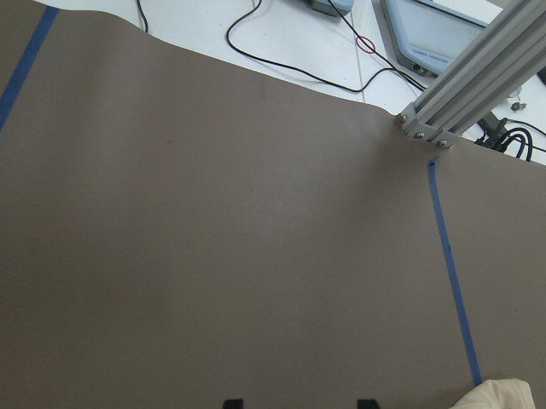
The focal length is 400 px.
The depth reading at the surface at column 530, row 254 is 43.9cm.
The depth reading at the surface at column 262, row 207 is 33.2cm.
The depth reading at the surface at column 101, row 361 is 23.5cm.
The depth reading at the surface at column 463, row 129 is 44.1cm.
